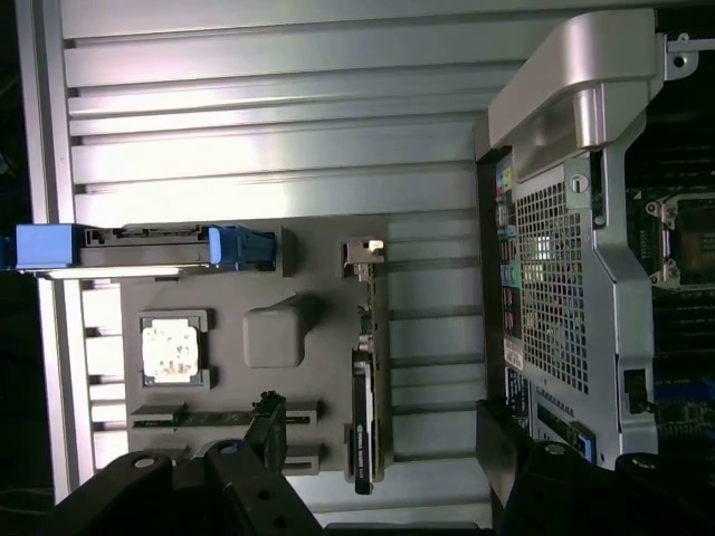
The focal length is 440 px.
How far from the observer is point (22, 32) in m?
0.363

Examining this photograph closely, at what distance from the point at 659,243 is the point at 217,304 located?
0.353 metres

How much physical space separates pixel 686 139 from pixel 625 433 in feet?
0.859

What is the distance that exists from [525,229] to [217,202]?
23.9 centimetres

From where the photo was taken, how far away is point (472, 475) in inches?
14.37

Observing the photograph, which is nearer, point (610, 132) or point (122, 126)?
point (610, 132)

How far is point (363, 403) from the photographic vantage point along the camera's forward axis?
283 millimetres

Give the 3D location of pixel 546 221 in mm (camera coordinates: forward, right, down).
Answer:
(259, 112, -31)

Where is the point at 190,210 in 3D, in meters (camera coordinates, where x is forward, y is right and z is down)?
(0.363, -0.137, -0.052)

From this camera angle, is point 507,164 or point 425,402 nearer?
point 507,164

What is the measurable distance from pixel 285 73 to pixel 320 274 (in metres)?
0.166

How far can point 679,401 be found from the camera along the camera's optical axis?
34.4 cm

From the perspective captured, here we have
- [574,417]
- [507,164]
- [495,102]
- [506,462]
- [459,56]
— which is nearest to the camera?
[506,462]

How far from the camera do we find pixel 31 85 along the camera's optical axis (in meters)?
0.362

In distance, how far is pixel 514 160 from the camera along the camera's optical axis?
0.303m

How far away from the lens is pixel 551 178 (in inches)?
9.69

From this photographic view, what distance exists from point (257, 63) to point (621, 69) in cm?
27.1

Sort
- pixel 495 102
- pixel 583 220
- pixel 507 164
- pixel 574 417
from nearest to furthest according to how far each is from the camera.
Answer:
pixel 583 220 < pixel 574 417 < pixel 495 102 < pixel 507 164

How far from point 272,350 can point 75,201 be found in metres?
0.262

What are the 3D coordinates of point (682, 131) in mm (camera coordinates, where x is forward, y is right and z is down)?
(334, 250, -109)

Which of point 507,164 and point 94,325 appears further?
point 94,325

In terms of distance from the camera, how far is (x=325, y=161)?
359mm

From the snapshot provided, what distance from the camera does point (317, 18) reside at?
0.353 metres
